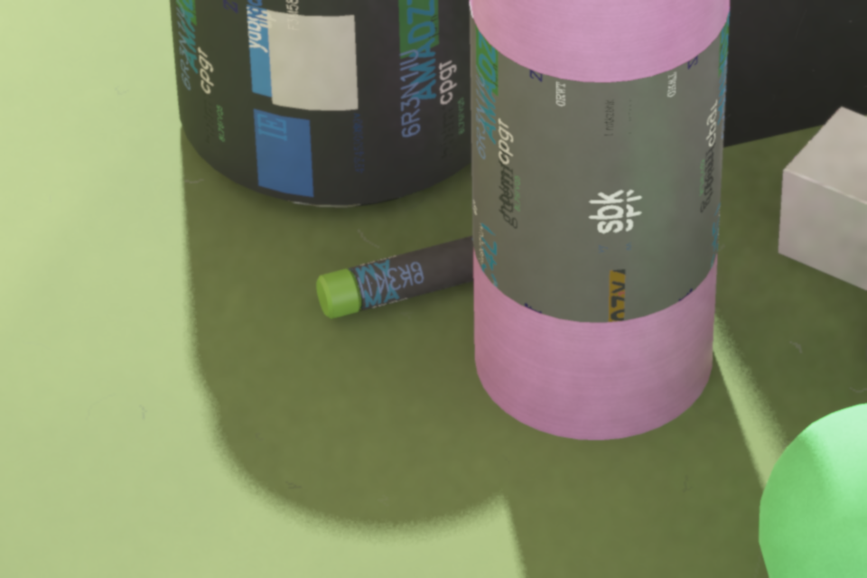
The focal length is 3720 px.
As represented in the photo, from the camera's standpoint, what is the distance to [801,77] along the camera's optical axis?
98.8cm

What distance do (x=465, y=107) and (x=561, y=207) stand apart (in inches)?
4.32

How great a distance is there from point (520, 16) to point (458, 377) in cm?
13.1

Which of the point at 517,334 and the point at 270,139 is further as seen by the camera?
the point at 270,139

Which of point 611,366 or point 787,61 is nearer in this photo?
point 611,366

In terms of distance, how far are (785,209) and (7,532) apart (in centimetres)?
21.6

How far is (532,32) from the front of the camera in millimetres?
835

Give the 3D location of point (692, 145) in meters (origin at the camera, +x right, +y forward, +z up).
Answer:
(0.060, 0.863, 0.033)

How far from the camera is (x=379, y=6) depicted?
930 millimetres

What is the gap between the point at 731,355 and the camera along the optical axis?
3.079ft

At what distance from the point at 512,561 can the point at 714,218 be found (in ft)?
0.314

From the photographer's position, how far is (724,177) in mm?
988

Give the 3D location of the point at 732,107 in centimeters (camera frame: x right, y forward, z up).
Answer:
(8.0, 98.8, 4.8)

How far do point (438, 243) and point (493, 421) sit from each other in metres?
0.067

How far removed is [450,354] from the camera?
940 millimetres

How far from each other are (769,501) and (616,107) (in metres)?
0.096

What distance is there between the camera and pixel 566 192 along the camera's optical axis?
863 mm

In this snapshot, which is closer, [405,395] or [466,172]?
[405,395]

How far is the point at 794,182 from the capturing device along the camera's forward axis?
946 mm

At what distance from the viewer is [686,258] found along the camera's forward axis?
2.911 ft

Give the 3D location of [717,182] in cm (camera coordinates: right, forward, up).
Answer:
(6.8, 88.6, 2.5)
